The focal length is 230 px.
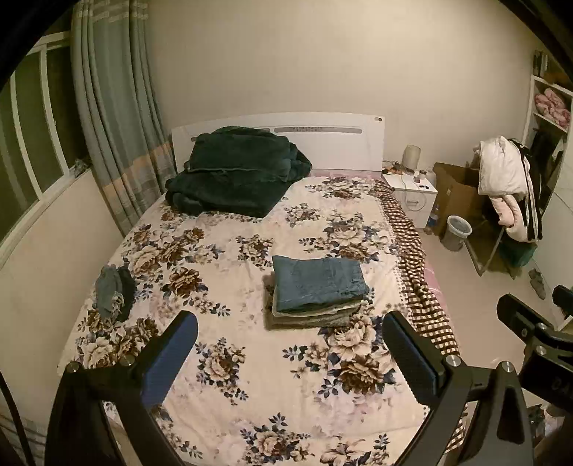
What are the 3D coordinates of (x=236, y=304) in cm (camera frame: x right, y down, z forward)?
(-19.4, 27.2, 82.4)

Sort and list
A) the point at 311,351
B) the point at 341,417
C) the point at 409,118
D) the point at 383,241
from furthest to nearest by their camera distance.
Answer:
the point at 409,118
the point at 383,241
the point at 311,351
the point at 341,417

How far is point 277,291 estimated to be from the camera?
688mm

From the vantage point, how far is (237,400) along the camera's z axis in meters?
0.546

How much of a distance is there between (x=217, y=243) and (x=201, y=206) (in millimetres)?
317

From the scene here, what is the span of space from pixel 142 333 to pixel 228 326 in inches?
14.76

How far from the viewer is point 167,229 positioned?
47.12 inches

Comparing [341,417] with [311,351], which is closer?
[341,417]

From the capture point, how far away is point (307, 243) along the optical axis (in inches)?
41.91

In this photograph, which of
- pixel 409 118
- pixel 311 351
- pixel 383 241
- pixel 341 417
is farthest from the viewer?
pixel 409 118

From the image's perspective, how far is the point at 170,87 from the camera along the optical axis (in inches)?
55.55

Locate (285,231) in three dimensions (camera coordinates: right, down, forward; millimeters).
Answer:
(-4, -6, 1136)

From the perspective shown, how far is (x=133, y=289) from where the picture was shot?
84.2cm

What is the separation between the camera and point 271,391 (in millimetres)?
569

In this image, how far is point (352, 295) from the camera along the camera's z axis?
2.176 ft

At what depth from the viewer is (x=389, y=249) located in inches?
38.48

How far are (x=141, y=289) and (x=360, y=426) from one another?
102.9 cm

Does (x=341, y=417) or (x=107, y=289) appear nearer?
(x=341, y=417)

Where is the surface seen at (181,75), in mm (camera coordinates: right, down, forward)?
(-834, -1278, 1349)

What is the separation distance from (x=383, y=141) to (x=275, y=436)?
191.2 cm

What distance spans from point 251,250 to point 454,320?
1.381 metres

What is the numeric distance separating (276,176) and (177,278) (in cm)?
84.0

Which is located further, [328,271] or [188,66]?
[188,66]
